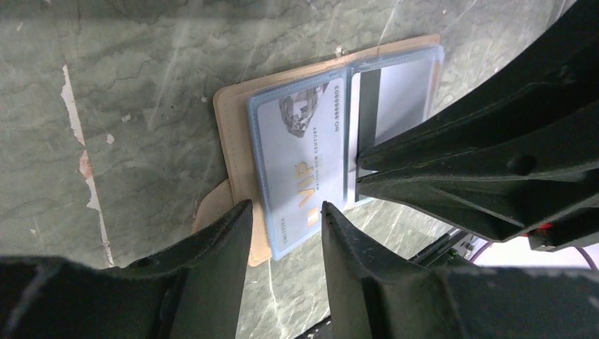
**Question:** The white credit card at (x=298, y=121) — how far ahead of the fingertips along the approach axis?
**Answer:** 2.8 centimetres

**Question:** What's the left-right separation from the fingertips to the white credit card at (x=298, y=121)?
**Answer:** Right 0.6 centimetres

